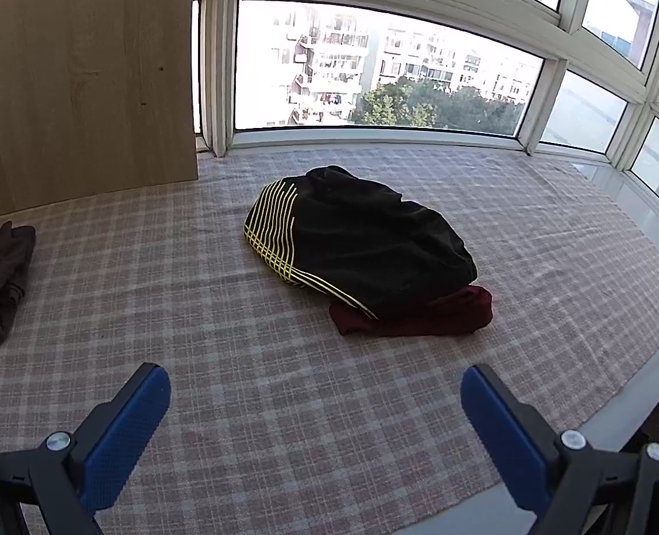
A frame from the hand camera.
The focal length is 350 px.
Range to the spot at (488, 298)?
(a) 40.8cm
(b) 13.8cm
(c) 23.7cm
(a)
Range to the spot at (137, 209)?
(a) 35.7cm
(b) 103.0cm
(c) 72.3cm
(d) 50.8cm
(d)
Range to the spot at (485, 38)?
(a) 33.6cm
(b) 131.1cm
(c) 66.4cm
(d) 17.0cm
(c)
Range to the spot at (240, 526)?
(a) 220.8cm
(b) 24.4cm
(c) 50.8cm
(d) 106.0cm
(b)
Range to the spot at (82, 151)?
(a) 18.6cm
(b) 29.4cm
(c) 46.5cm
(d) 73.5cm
(c)
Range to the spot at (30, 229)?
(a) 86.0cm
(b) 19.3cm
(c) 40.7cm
(c)
